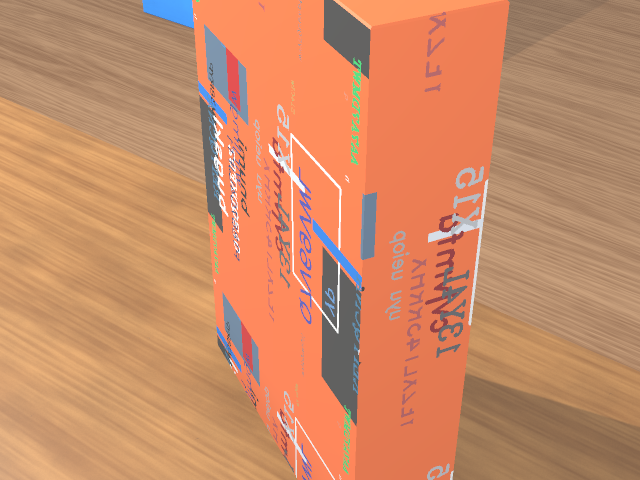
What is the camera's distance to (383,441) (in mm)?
459

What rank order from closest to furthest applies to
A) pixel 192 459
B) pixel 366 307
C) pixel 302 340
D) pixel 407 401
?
pixel 366 307 < pixel 407 401 < pixel 302 340 < pixel 192 459

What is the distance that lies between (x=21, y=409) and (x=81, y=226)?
0.19m

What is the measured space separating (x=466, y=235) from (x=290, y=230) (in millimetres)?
88

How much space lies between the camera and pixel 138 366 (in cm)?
62.7

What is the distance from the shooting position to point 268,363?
1.795 ft

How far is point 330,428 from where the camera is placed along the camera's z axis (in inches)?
18.84

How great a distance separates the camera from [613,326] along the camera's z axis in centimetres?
168.8

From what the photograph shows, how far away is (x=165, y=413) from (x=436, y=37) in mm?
328

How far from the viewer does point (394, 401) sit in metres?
0.45

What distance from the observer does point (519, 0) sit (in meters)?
2.83

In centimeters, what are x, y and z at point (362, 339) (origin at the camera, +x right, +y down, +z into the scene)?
(1.8, 4.1, 41.5)

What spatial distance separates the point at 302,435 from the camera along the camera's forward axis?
0.52 meters

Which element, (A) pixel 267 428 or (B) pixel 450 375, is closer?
(B) pixel 450 375

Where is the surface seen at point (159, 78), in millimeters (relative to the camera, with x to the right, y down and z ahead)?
(-388, -390, 2426)

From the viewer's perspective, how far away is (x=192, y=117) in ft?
7.45

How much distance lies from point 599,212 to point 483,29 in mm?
1682

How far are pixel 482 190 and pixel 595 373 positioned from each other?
0.27 meters

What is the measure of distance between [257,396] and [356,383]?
16.6 centimetres

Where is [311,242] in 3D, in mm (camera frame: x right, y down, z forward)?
(-4, 1, 438)

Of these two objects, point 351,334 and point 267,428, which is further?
point 267,428

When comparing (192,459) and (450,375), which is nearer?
(450,375)

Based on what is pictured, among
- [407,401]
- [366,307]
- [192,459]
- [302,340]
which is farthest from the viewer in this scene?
[192,459]
